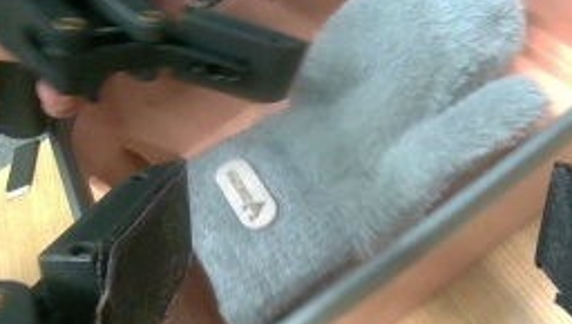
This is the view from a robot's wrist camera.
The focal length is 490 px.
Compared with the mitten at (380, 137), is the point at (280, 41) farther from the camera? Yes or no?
no
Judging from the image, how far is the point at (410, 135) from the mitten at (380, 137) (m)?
0.013 meters
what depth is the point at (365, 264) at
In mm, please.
160 millimeters
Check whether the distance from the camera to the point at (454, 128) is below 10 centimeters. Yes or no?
no
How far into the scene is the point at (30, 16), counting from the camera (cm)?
13.3 centimeters
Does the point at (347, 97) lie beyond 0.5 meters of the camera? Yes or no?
no
